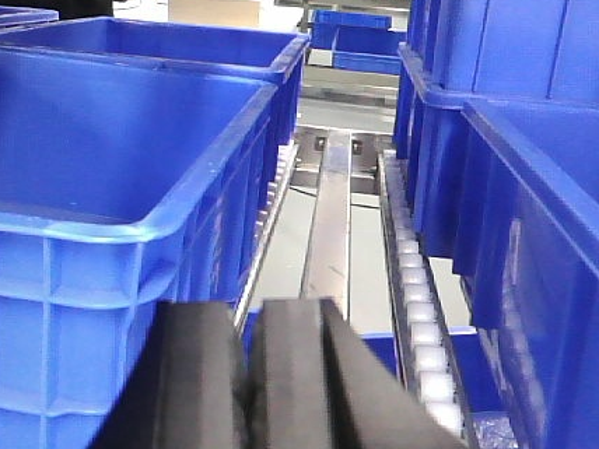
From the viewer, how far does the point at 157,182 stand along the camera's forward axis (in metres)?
0.65

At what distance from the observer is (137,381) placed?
93mm

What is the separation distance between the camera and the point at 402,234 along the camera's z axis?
29.03 inches

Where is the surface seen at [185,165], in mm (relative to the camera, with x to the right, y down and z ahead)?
(-107, -55, 642)

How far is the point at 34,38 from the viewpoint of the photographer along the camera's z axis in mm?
777

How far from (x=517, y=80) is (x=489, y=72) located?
0.084ft

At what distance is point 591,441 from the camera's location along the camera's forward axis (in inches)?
12.43

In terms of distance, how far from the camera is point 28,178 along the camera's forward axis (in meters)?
0.66

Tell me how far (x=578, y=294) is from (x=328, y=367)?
245mm

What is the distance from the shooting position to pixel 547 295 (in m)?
0.37

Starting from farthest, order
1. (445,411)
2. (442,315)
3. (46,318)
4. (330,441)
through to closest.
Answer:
(442,315) > (445,411) > (46,318) > (330,441)

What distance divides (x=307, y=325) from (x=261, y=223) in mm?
599

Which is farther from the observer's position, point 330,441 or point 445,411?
point 445,411

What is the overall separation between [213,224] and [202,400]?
27.7 cm

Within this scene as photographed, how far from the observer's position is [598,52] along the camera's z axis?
0.62 metres

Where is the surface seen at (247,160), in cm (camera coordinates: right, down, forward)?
(-3.5, -4.3, 45.5)

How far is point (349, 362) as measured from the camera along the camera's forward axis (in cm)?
10.0

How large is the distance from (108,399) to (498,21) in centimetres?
49.2

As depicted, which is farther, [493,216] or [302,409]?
[493,216]

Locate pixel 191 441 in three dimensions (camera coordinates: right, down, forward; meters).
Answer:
(-0.012, 0.025, 0.081)

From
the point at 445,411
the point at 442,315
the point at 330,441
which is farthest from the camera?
the point at 442,315

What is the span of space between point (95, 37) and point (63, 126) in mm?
371
